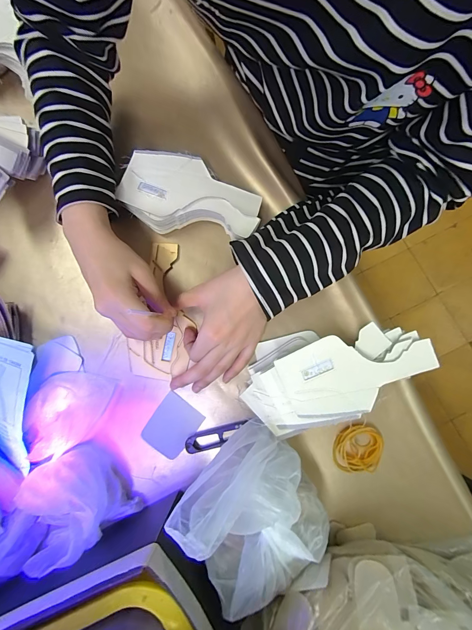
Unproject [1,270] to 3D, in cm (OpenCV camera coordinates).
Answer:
(-30.2, -5.7, 36.9)

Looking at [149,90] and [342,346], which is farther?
[149,90]

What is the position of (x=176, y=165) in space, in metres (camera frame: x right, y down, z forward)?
(-0.072, -0.182, 0.349)

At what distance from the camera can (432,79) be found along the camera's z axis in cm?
21.3

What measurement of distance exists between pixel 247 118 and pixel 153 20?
0.212m

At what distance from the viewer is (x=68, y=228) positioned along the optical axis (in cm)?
30.2

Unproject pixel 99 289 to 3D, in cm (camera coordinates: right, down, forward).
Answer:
(-13.1, -2.5, 27.4)

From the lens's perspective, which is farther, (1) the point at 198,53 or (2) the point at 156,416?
(1) the point at 198,53

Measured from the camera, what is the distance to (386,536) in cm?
30.5

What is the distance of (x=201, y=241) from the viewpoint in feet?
1.184

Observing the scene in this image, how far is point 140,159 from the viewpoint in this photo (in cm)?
34.7

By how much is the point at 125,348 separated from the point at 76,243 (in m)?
0.129

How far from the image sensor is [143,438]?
32.9 centimetres

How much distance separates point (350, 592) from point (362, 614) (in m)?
0.015

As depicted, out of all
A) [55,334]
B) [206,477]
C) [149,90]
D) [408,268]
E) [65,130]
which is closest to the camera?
[206,477]

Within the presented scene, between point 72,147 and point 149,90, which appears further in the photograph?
point 149,90

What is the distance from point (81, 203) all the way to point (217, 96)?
0.231m

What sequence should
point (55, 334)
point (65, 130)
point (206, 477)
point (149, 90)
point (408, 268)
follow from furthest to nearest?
point (408, 268)
point (149, 90)
point (55, 334)
point (65, 130)
point (206, 477)

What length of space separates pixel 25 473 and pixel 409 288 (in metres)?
1.153

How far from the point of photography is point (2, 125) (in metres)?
0.344

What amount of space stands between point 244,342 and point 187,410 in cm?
10.7

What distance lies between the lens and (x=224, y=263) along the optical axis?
35.7 centimetres

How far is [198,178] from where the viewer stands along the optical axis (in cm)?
34.9
